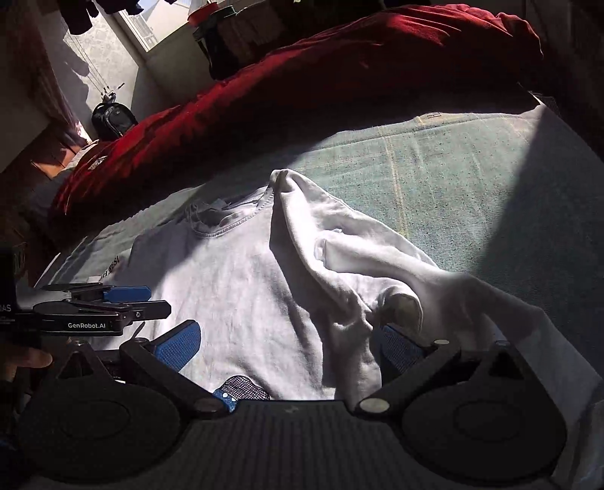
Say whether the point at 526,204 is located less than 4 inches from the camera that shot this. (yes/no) no
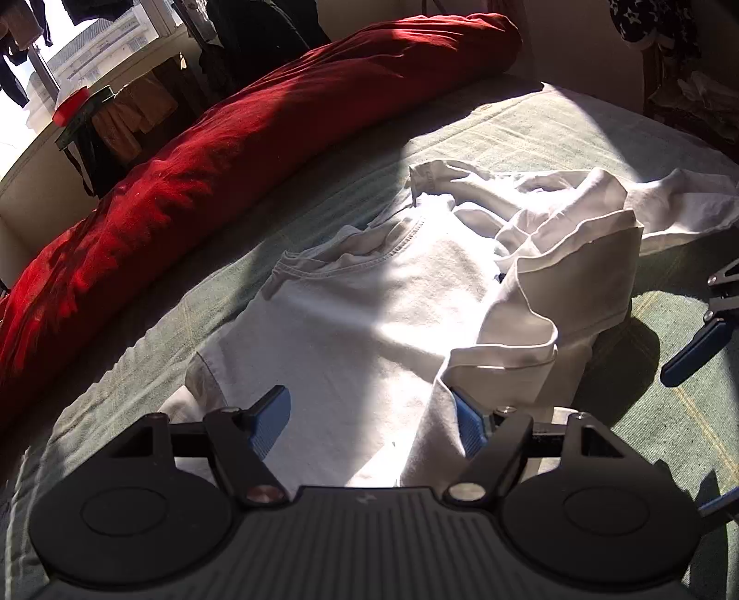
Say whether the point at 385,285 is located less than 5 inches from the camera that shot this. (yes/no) no
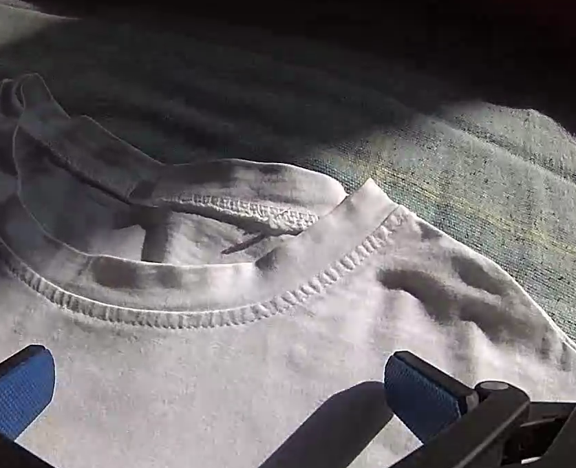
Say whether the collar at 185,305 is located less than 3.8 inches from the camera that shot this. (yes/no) no
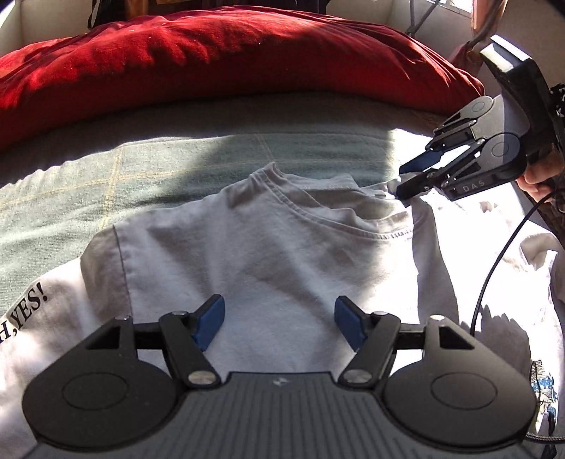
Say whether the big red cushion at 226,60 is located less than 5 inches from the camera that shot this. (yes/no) no
